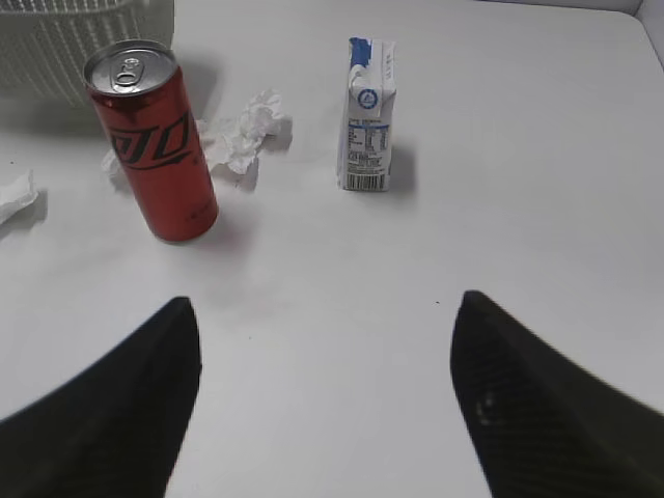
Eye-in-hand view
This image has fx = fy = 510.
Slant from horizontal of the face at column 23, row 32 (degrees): 85
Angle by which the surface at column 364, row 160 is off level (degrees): 89
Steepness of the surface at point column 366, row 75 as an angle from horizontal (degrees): 9
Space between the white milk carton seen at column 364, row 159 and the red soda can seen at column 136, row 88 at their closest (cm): 10.0
